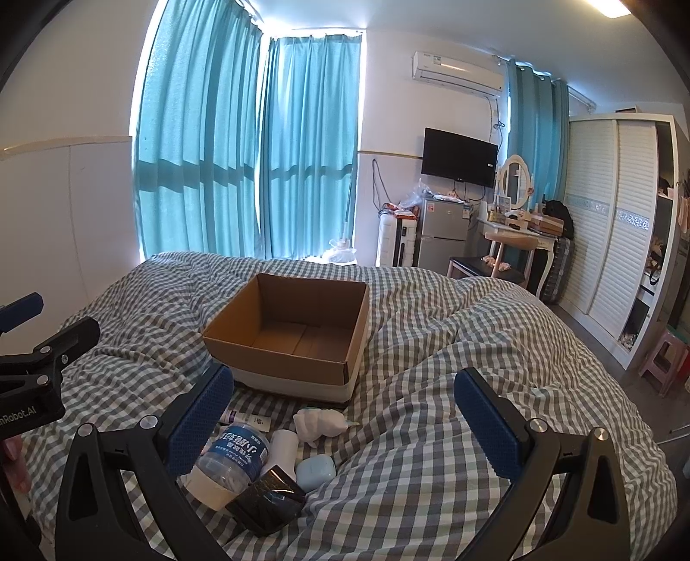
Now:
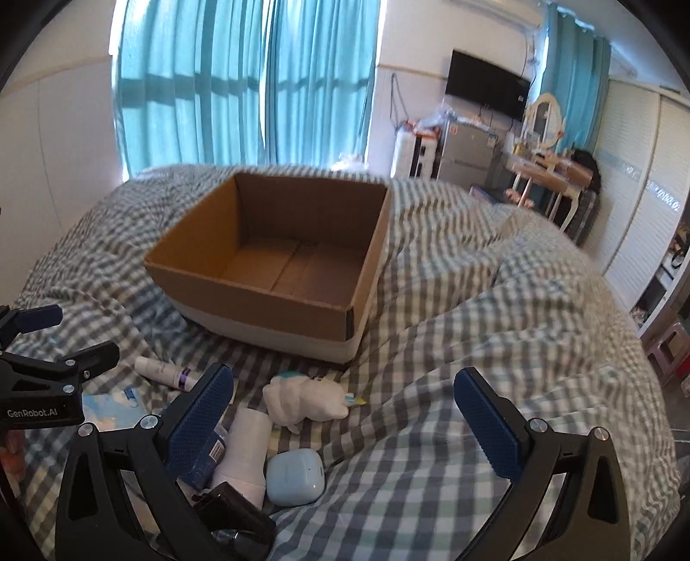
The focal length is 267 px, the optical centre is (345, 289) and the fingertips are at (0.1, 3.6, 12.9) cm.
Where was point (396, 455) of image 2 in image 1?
[379, 446]
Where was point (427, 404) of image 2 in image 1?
[397, 417]
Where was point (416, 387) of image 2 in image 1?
[389, 408]
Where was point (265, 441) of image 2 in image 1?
[294, 451]
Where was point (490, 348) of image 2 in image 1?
[438, 383]
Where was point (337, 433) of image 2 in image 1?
[342, 444]
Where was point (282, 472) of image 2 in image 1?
[306, 469]
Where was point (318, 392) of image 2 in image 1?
[329, 415]
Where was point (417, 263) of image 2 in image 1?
[392, 335]
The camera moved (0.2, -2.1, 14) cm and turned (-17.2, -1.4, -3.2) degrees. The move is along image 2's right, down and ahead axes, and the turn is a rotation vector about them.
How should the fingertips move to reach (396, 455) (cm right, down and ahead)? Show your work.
Match in image 1: (379, 446)
Lens distortion: significant, but it mostly cancels in the depth
Without the rotation = (379, 446) rotated by (17.2, 1.4, 3.2) degrees = (376, 354)
Shift in y = 354 - 455 = -101 px
Pixels from centre = 354 - 289 = 65 px
Depth = (focal length * move down - pixels from centre * move ahead) / shift = (267 * (-2.1) - 65 * 14) / (-101) = (-560.7 - 910) / (-101) = -1470.7 / (-101) = 14.6 cm
Right of the camera: about 3.3 cm
Down from the camera: about 10.7 cm
From the fingertips = (right, down, depth) - fingertips = (3.3, 10.7, 14.6) - (0.1, 3.6, 12.9) = (3.2, 7.1, 1.7) cm
Would the fingertips close on that exact spot? no
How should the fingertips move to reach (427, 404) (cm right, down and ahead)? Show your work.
Match in image 1: (397, 417)
Lens distortion: too large to triangulate
Estimated depth: about 17.8 cm
Right of the camera: about 6.1 cm
Down from the camera: about 8.5 cm
From the fingertips = (right, down, depth) - fingertips = (6.1, 8.5, 17.8) - (0.1, 3.6, 12.9) = (6.0, 4.9, 4.9) cm
Would the fingertips close on that exact spot? no
